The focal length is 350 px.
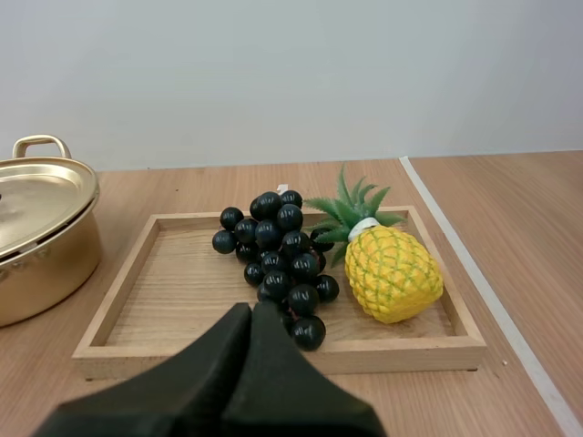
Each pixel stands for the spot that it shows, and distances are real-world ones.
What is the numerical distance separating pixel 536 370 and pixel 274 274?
0.598ft

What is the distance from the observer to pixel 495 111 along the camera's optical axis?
1.460 feet

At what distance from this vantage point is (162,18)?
1.237ft

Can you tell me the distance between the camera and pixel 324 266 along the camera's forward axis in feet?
0.959

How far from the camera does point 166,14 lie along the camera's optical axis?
37.5 centimetres

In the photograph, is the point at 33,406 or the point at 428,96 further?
the point at 428,96

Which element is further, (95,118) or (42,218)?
(95,118)

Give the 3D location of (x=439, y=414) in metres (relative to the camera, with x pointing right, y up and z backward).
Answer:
(0.086, -0.114, -0.207)

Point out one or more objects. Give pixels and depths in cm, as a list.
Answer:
- wooden tray (119,300): 27.0 cm
- grapes (279,246): 27.7 cm

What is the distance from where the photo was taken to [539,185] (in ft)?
1.349

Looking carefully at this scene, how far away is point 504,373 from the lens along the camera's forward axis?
226 millimetres

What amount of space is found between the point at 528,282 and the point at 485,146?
248 mm

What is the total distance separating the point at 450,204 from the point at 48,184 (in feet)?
1.314

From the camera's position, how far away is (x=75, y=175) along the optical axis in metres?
0.324

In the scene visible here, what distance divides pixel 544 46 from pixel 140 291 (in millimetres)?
501

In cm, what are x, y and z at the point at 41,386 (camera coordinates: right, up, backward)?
(-16.8, -11.0, -23.3)

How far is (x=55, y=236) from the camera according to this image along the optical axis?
256 millimetres

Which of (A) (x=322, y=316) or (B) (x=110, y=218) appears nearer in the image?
(A) (x=322, y=316)
